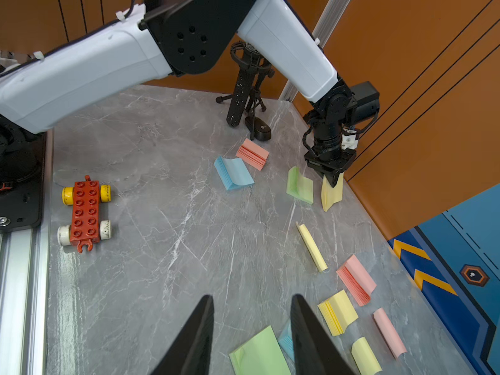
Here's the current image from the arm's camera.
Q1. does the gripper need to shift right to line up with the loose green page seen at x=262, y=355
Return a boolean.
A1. true

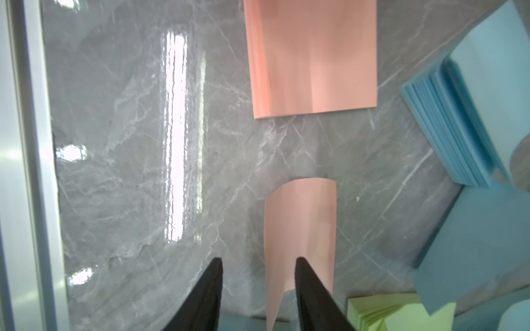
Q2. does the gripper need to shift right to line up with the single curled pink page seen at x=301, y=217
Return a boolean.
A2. true

